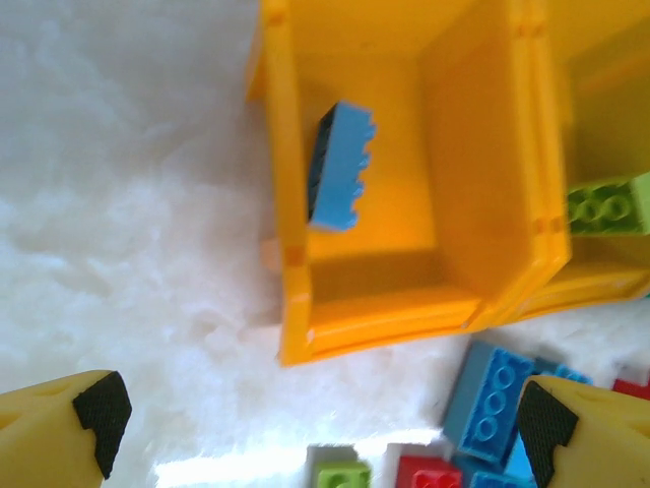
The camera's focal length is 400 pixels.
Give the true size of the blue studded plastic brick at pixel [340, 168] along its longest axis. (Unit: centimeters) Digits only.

6.5

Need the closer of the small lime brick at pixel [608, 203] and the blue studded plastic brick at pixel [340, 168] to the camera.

blue studded plastic brick

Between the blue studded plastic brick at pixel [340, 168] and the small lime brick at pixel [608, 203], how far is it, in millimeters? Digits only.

162

